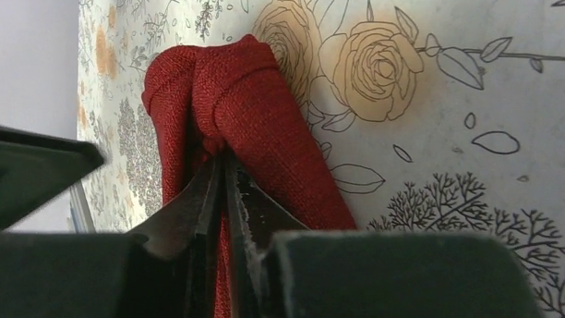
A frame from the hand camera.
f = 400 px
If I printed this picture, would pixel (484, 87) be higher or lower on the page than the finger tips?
higher

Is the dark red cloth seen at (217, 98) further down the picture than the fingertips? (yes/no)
no

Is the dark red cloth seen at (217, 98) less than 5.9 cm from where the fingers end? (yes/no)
yes

